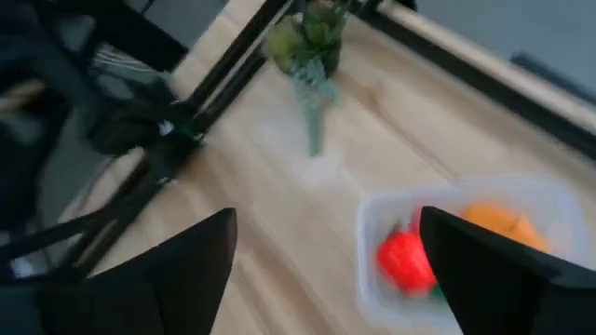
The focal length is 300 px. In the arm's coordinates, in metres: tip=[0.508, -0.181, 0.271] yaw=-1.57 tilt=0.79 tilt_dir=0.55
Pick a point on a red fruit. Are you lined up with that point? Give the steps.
Red fruit: pixel (406, 270)
Going straight down, the gripper lands at: (427, 246)
Gap right in the image ≈ -0.013 m
Gap up in the image ≈ -0.024 m
Image right, in the arm's axes = (cos(yaw), sin(yaw)) = (cos(-1.57), sin(-1.57)) = (0.001, -1.000)
Image up, in the arm's axes = (-sin(yaw), cos(yaw)) = (1.000, 0.001)
Move = gap right × image right + gap up × image up = -0.013 × (0.001, -1.000) + (-0.024) × (1.000, 0.001) = (-0.024, 0.013) m
Goal = tip + move = (0.508, -0.181) + (-0.024, 0.013) = (0.484, -0.168) m
Distance to move = √((-0.024)² + 0.013²) = 0.027 m
Lined up (within 0.02 m)? 0.027 ≥ 0.02, so no
